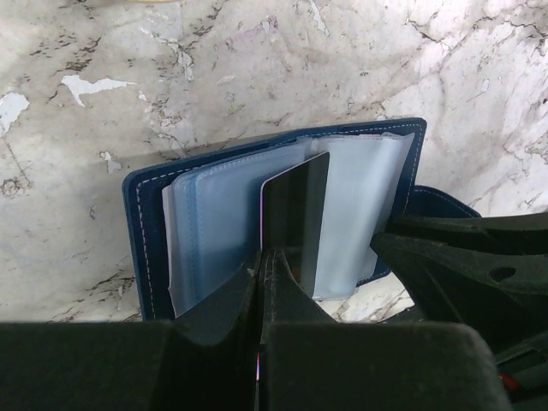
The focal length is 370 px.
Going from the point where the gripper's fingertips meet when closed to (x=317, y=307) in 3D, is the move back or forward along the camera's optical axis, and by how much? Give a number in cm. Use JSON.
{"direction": "back", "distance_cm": 6.2}

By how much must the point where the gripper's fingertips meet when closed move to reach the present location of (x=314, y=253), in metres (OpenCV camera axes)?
(0.025, 0.005, 0.043)

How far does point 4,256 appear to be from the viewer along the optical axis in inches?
4.92

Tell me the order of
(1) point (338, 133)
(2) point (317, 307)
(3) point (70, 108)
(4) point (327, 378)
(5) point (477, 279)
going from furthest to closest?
1. (1) point (338, 133)
2. (5) point (477, 279)
3. (3) point (70, 108)
4. (2) point (317, 307)
5. (4) point (327, 378)

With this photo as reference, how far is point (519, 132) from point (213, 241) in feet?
0.784

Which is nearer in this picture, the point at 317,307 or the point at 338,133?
the point at 317,307

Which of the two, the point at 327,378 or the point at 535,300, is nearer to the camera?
the point at 327,378

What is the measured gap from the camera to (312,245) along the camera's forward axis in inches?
7.33

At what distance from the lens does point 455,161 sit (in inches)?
9.16

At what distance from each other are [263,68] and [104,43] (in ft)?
0.184

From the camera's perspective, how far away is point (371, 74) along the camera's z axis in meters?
0.170

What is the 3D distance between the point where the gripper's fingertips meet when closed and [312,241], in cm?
4.4

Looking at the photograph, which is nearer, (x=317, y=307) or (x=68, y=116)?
(x=317, y=307)

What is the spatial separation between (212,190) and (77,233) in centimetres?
5.1

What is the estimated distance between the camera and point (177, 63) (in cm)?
12.7

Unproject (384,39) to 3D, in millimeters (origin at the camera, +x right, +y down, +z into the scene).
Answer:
(50, -74, 166)

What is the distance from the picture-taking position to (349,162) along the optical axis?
179 millimetres

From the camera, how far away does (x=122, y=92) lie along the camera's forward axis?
0.122 metres

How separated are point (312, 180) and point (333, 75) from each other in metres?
0.046

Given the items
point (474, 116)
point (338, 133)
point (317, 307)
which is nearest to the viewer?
point (317, 307)

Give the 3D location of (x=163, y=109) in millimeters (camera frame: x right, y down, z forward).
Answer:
(-39, -34, 131)

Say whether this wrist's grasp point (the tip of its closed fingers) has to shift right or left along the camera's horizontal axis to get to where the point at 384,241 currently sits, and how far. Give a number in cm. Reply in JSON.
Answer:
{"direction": "right", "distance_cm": 6.3}

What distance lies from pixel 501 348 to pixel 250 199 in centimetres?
11.9

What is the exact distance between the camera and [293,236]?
167 millimetres

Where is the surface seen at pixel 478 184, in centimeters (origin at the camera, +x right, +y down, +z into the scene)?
(14.5, -1.5, 25.8)

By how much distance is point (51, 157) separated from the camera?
120 millimetres

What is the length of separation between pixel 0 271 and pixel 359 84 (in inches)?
6.25
